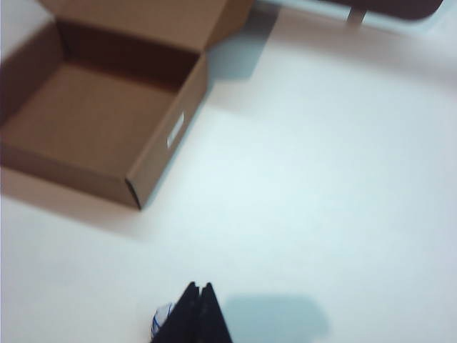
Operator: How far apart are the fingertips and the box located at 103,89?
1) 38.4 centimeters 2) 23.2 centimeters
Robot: 1
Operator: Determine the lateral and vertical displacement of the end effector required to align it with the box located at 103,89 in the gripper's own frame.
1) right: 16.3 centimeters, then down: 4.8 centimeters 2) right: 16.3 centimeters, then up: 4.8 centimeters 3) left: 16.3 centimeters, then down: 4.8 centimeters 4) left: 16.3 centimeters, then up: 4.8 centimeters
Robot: 3
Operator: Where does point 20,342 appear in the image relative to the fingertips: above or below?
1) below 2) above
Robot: 1
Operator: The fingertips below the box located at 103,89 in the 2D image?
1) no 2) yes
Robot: 2
